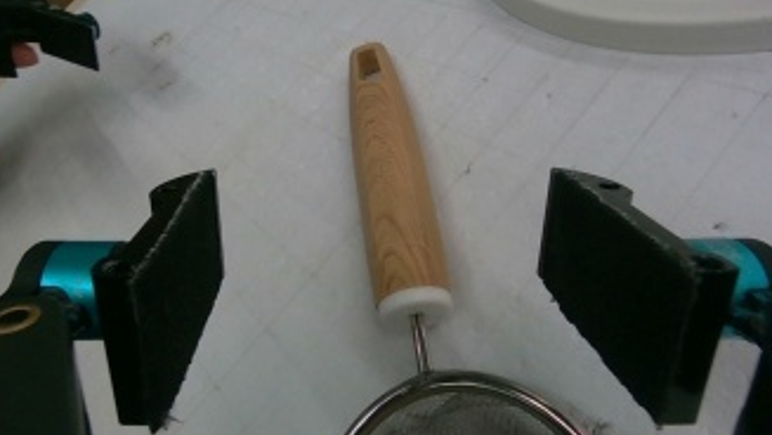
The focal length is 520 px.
- In this image, is the handle narrower than 40 millimetres?
= yes
